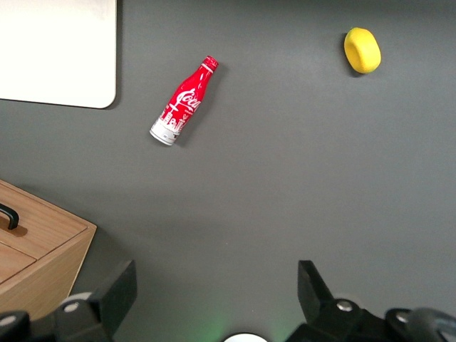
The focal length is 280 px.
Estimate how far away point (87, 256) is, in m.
0.640
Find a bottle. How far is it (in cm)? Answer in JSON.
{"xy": [186, 100], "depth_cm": 51.4}
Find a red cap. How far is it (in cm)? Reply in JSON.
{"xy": [209, 60], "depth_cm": 51.4}
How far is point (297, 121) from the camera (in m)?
0.562
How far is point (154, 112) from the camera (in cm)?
57.1
